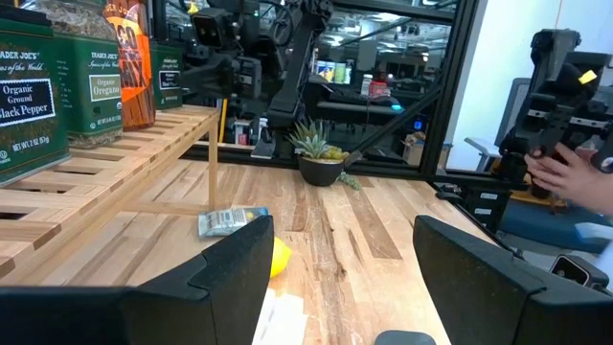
### Assess if the surface at (x=160, y=181) is at a larger distance from the camera than the surface at (x=102, y=96). Yes or no?
Yes.

### Depth-wise, the surface at (x=170, y=209) or the surface at (x=501, y=173): which comes first?
surface at (x=170, y=209)

### What is the distance between the surface at (x=374, y=104) and the surface at (x=102, y=96), measured point to point, in centimetres? Just the number.
112

